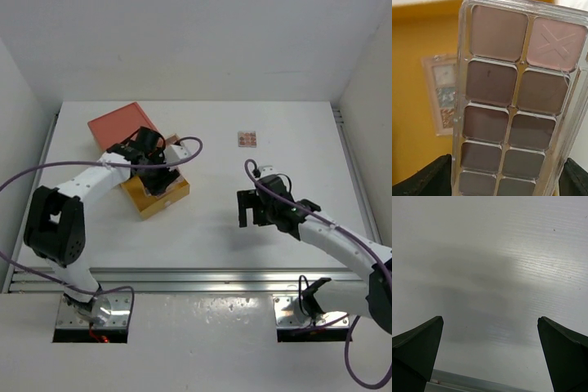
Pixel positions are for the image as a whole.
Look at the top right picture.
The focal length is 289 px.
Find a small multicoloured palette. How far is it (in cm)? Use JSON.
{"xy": [441, 94], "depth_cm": 25.7}
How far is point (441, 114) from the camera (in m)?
0.262
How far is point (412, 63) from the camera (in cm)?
25.0
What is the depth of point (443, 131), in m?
0.266
